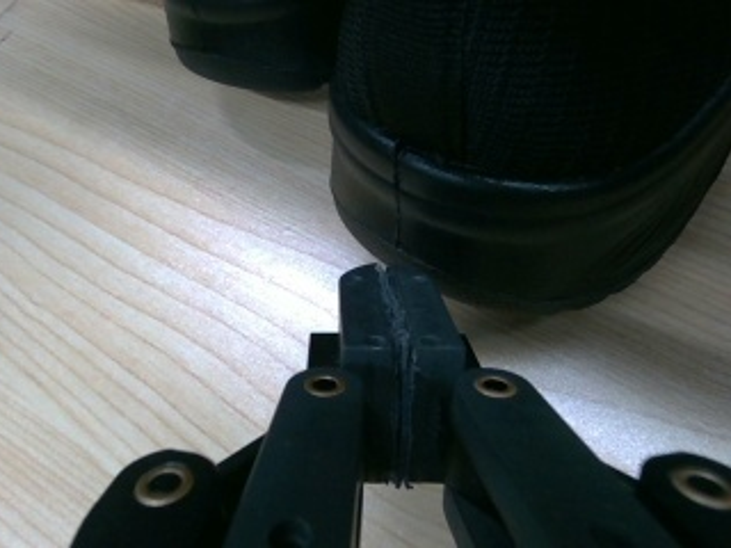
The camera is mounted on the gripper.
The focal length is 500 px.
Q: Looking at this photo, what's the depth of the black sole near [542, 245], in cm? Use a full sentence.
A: The distance between the lens and the black sole near [542, 245] is 10 centimeters.
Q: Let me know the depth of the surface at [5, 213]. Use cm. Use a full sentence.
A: Relative to the camera, the surface at [5, 213] sits at a depth of 19 centimeters.
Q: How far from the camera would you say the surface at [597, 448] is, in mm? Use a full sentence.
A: The camera sees the surface at [597, 448] at a depth of 116 millimeters.
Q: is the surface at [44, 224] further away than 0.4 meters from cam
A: no
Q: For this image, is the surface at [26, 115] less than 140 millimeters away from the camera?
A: no
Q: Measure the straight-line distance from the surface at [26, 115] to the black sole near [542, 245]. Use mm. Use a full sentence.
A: In the real scene, the surface at [26, 115] and the black sole near [542, 245] are separated by 233 millimeters, point to point.
